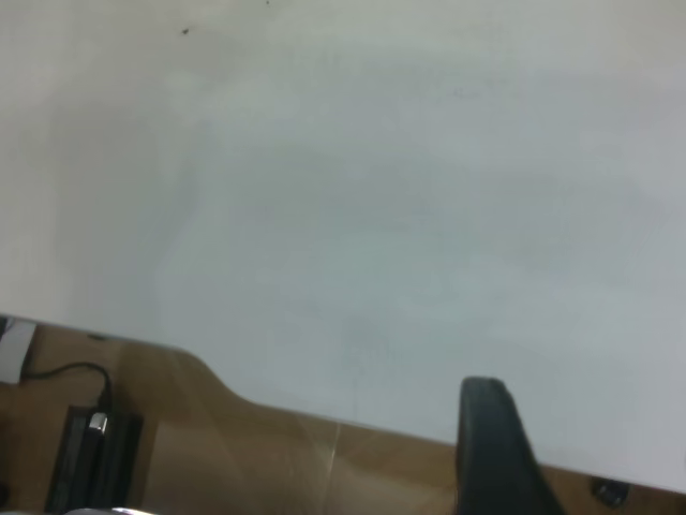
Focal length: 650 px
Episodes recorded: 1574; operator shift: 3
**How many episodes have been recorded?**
1574 episodes have been recorded.

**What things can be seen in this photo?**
white surface, dark gripper finger, black device, cable, brown floor

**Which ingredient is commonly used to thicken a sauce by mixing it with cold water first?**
cornstarch

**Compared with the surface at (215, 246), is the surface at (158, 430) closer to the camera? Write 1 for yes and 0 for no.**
0

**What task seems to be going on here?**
unclear; no object is being handled

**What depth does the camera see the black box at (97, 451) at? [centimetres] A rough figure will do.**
132 cm

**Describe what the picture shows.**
A blurry view looks down on a large, mostly bare white surface with a curved edge, with a dark gripper finger at the bottom and a black device with a cable on the brown area below.

